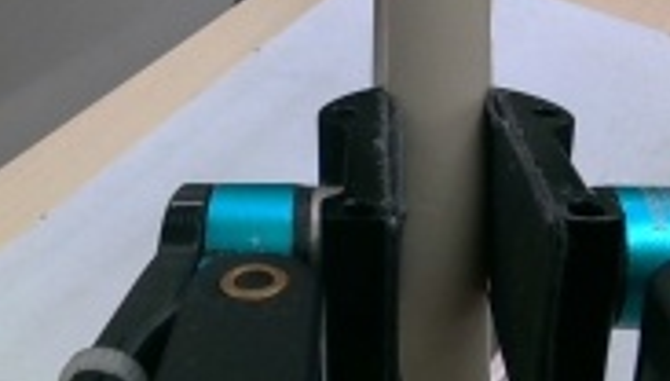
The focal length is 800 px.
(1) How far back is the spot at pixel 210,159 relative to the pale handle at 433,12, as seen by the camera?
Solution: 42.3 cm.
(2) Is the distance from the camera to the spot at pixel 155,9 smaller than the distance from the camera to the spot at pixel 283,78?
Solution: Nope.
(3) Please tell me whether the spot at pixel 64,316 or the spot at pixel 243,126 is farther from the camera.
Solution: The spot at pixel 243,126.
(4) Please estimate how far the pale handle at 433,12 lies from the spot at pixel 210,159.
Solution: 43.3 cm.
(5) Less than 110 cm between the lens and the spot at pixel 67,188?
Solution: Yep.
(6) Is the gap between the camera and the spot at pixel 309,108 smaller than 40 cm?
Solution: Nope.
